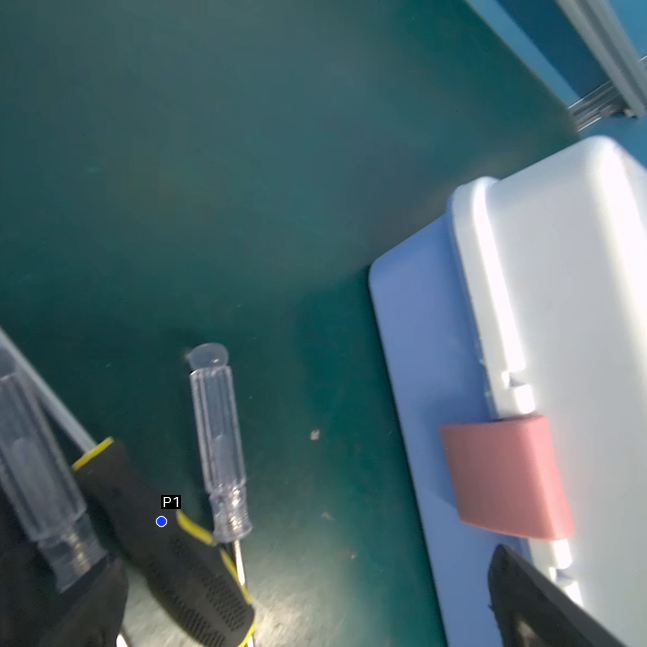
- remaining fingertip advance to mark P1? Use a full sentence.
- Projected onto the approach axis, the distance from the fingertips to mark P1 comes to 2.4 cm.
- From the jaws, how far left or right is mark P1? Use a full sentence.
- The left/right displacement of mark P1 relative to the tool tip is 4.9 cm left.
